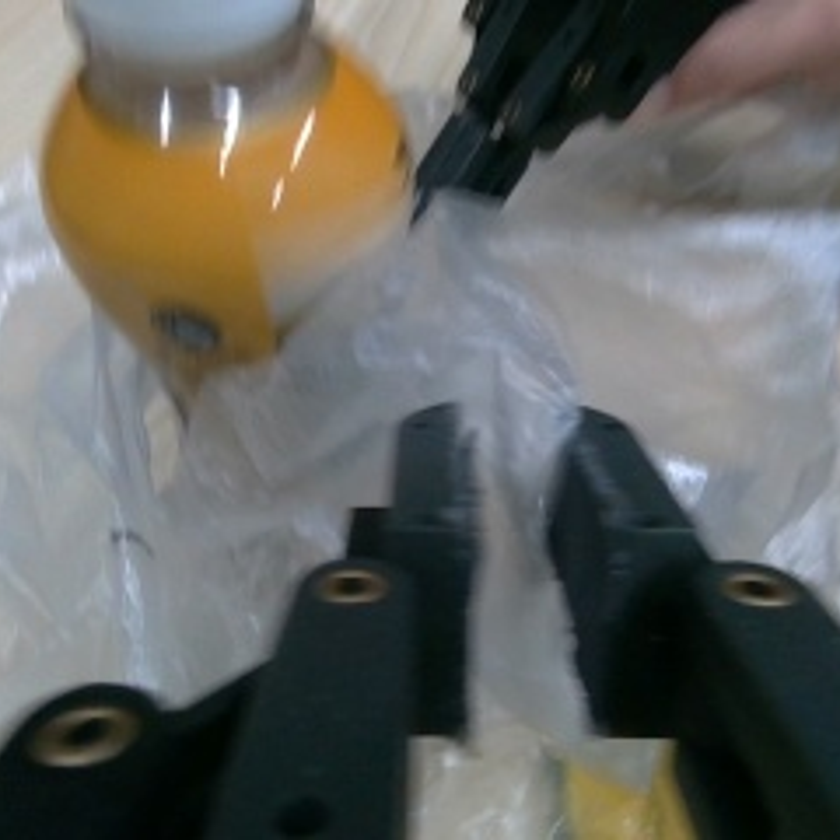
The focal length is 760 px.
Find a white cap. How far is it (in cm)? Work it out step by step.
Location: (176, 36)
Opposite edges: (85, 36), (278, 36)
Apparent size = 278 − 85 = 193 px
True size ≈ 2.3 cm
Distance from the camera = focal length × true size / apparent size = 760 × 2.3 / 193 = 9.1 cm
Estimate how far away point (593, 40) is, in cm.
16.0
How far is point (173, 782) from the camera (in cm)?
5.7
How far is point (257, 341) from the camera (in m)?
0.10
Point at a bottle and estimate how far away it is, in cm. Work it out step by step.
Location: (225, 162)
Opposite edges: (69, 261), (329, 42)
Apparent size = √((329 − 69)² + (261 − 42)²) = 340 px
True size ≈ 4.8 cm
Distance from the camera = focal length × true size / apparent size = 760 × 4.8 / 340 = 10.7 cm
